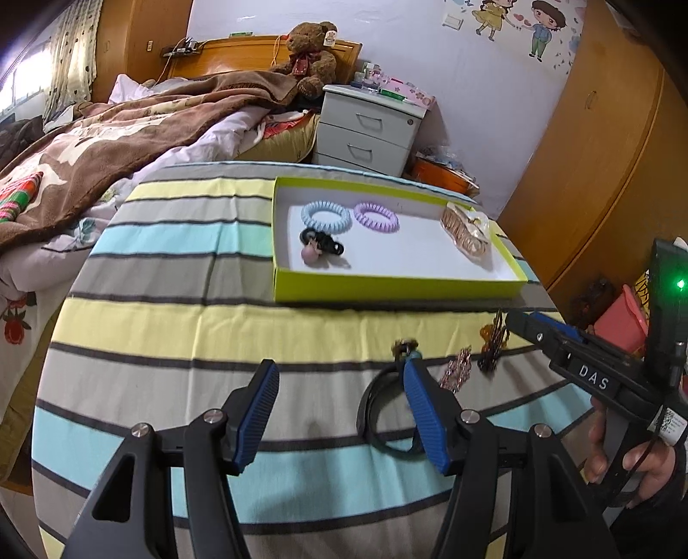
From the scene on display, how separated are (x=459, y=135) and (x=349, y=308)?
1400mm

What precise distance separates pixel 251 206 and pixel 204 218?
0.180 feet

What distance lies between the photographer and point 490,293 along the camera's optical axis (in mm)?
251

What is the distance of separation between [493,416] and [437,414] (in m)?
0.146

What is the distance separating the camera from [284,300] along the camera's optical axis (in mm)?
199

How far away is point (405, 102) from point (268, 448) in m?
1.287

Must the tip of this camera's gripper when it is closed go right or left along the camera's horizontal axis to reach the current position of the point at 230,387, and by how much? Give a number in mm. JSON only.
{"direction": "left", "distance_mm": 69}

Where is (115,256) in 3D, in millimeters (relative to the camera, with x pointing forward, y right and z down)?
(185, -217, -38)

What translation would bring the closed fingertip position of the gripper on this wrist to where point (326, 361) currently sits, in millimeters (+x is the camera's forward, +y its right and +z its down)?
(47, -9, 10)

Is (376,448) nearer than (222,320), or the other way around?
(376,448)

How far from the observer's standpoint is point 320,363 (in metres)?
0.176

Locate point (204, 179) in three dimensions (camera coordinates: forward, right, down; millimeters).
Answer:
(297, -183, -157)

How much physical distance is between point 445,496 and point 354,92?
1116mm

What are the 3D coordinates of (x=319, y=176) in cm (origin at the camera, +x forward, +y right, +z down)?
(35.0, -2.9, -17.0)

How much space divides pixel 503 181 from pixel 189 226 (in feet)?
5.078

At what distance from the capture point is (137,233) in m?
0.211

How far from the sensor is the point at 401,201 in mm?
320

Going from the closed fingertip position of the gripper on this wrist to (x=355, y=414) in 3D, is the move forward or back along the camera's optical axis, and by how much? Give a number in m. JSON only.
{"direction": "forward", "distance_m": 0.027}

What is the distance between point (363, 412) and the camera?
0.487 ft

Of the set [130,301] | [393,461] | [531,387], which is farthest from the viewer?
[531,387]

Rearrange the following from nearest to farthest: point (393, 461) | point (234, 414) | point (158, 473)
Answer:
point (158, 473) < point (234, 414) < point (393, 461)

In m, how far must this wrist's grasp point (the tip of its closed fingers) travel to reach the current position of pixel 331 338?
0.060

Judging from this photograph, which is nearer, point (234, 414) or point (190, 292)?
point (234, 414)

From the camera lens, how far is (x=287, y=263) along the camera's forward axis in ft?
0.737

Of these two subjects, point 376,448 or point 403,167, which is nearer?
point 376,448

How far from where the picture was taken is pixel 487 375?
0.198 m

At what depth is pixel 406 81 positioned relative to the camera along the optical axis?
3.307 feet
